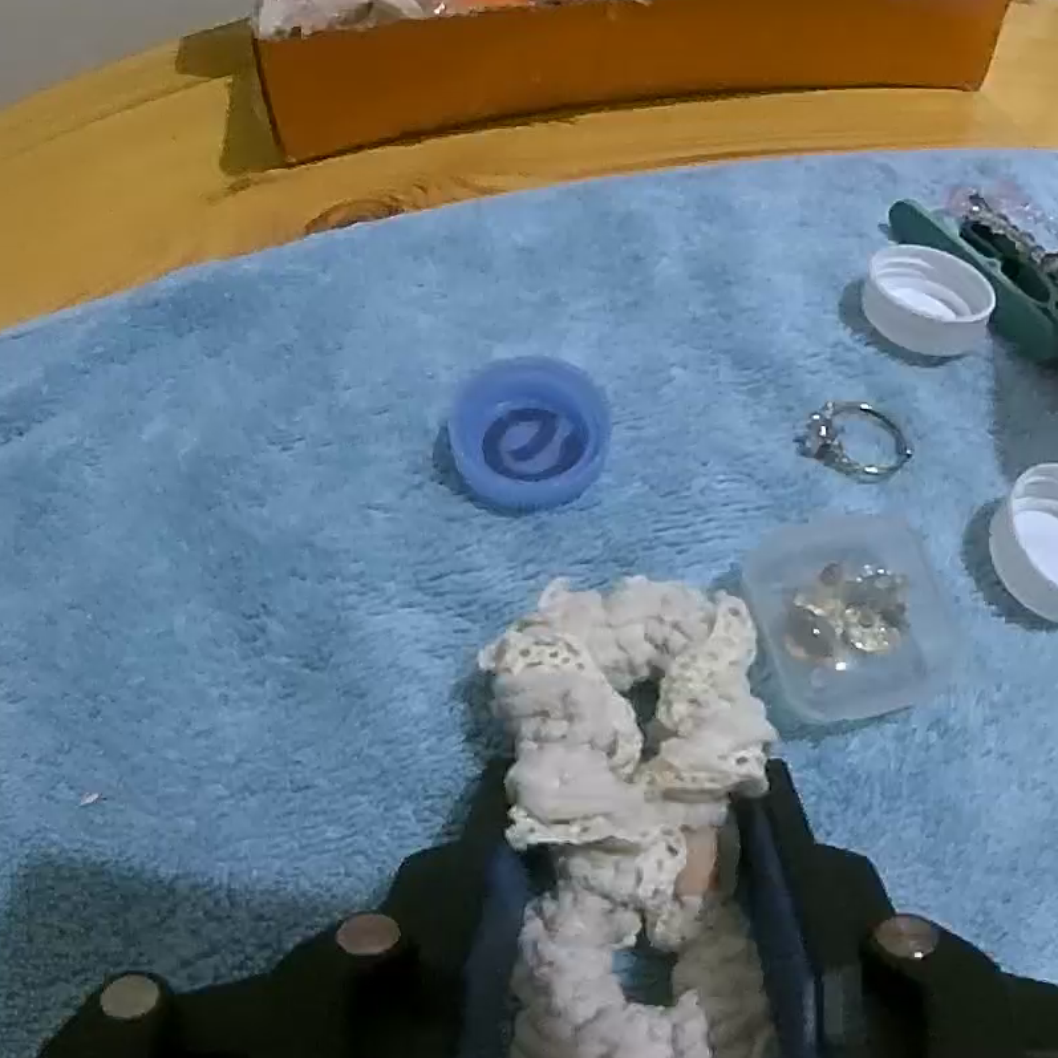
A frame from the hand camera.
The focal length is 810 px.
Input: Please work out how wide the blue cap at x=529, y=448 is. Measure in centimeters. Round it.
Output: 3 cm
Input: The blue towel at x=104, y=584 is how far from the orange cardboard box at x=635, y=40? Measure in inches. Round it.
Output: 8 in
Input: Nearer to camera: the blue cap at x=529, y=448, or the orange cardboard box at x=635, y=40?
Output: the blue cap
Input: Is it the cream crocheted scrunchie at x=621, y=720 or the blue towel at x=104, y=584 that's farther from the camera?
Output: the blue towel
